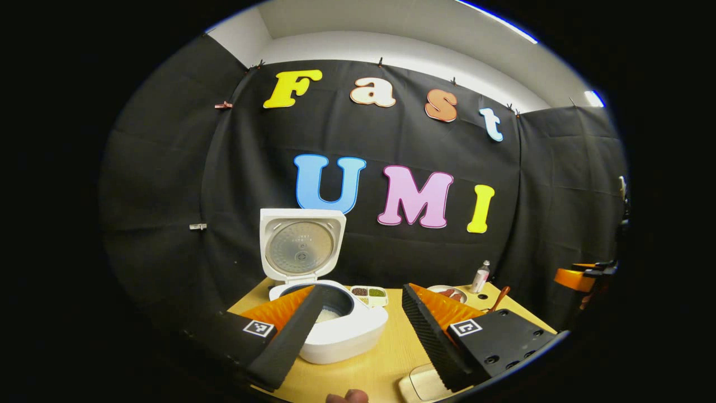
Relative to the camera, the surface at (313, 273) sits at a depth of 51 cm.
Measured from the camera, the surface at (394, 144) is 80 cm away.
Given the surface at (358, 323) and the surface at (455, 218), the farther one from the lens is the surface at (455, 218).
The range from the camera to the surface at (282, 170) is 77 cm.
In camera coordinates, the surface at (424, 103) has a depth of 76 cm.
